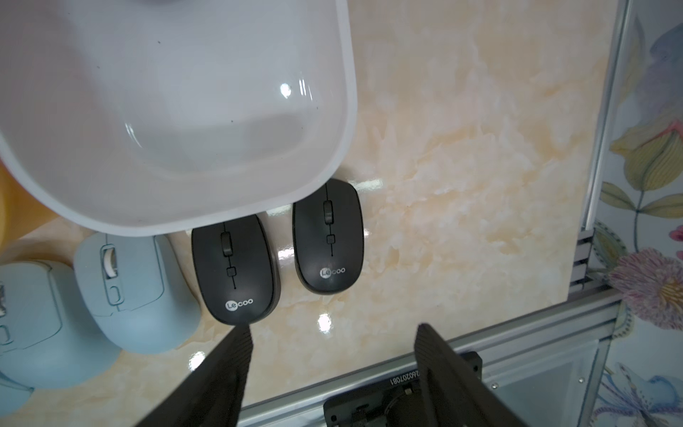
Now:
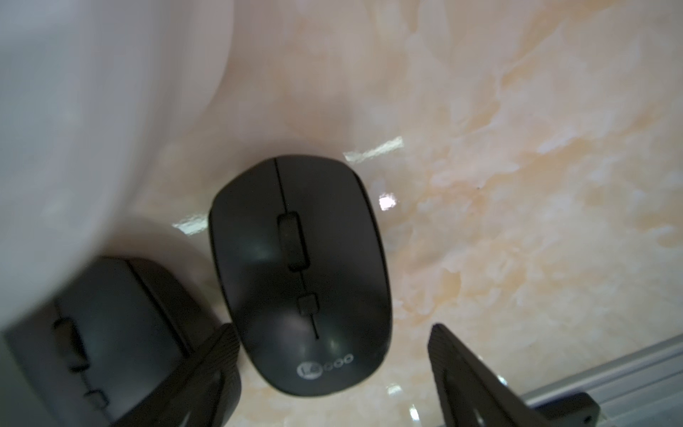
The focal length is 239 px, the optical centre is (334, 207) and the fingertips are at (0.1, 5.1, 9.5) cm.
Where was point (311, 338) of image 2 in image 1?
[329, 255]
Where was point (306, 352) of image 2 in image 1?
[325, 262]
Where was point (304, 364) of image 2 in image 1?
[323, 269]
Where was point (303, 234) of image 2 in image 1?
[333, 210]
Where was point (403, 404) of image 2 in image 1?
[363, 336]
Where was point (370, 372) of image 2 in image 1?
[349, 285]
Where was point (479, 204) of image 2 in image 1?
[408, 214]
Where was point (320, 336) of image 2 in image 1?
[333, 255]
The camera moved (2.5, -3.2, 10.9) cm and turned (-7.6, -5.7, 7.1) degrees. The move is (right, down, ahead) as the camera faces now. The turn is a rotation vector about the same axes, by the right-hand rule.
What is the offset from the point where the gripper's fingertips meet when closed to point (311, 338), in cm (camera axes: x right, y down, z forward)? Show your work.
Match in image 1: (329, 255)
Lens distortion: small
With the camera's turn undone = (329, 255) rotated by (7.6, 5.7, -7.1) degrees = (357, 222)
Shift in y = 222 - 338 = -116 px
Pixels from centre = 222 - 207 = 15 px
Depth = (focal length * move down - pixels from centre * move ahead) / shift = (239 * (-3.2) - 15 * 10.9) / (-116) = (-764.8 - 163.5) / (-116) = -928.3 / (-116) = 8.0 cm
Right of the camera ≈ -0.8 cm
Down from the camera ≈ 4.1 cm
Offset = (right, down, depth) - fingertips = (-0.8, 4.1, 8.0) - (0.1, 5.1, 9.5) = (-0.9, -1.0, -1.5) cm
Between the fingers? maybe
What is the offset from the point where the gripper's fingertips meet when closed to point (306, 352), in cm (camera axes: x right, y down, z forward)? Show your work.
Match in image 1: (325, 262)
Lens distortion: small
With the camera's turn undone = (325, 262) rotated by (7.6, 5.7, -7.1) degrees = (354, 229)
Shift in y = 229 - 352 = -123 px
Pixels from centre = 229 - 207 = 22 px
Depth = (focal length * move down - pixels from centre * move ahead) / shift = (239 * (-3.2) - 22 * 10.9) / (-123) = (-764.8 - 239.8) / (-123) = -1004.6 / (-123) = 8.2 cm
Right of the camera ≈ -1.0 cm
Down from the camera ≈ 4.6 cm
Offset = (right, down, depth) - fingertips = (-1.0, 4.6, 8.2) - (0.1, 5.1, 9.5) = (-1.1, -0.5, -1.3) cm
Between the fingers? maybe
